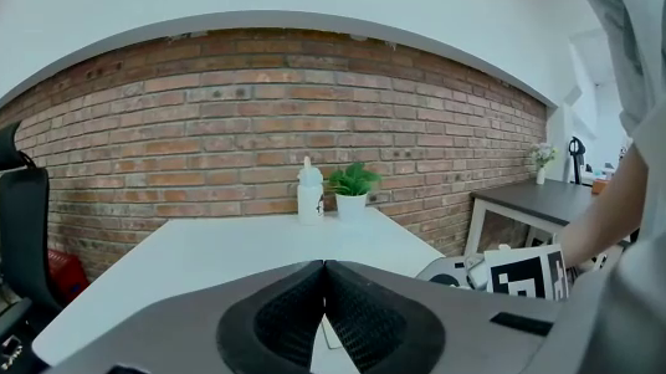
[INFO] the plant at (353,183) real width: 0.112 m
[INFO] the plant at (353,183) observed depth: 0.598 m
